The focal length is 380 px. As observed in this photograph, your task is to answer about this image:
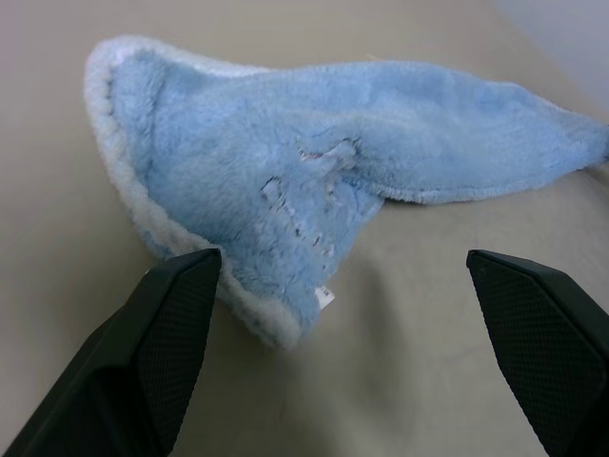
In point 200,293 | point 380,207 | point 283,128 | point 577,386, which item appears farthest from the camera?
point 380,207

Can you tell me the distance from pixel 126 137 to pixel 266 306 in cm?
6.7

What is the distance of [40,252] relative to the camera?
0.346ft

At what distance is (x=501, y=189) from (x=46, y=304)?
0.225 meters

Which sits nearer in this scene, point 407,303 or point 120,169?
point 120,169

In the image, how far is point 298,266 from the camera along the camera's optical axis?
116 mm

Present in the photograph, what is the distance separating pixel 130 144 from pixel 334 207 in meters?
0.070

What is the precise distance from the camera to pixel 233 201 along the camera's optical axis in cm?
10.9

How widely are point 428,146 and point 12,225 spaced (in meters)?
0.163

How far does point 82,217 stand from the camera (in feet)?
0.369

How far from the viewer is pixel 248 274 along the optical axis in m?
0.108

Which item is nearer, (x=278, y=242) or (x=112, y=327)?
(x=112, y=327)

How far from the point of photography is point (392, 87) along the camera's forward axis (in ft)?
0.628

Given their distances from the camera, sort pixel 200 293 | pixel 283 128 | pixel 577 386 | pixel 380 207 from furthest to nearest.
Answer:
1. pixel 380 207
2. pixel 283 128
3. pixel 200 293
4. pixel 577 386

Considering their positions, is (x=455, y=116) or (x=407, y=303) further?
(x=455, y=116)

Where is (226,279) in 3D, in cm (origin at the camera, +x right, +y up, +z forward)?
(-2.2, -1.4, 10.6)

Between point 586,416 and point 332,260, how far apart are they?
85 mm

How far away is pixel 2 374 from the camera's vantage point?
0.091m

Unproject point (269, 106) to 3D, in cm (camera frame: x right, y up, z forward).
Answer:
(-1.2, 4.3, 13.0)

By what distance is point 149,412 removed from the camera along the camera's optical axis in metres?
0.062

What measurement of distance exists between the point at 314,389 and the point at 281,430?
0.017 metres

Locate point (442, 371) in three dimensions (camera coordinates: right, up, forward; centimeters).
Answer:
(5.3, -5.6, 14.4)

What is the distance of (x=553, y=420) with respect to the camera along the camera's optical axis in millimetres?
69
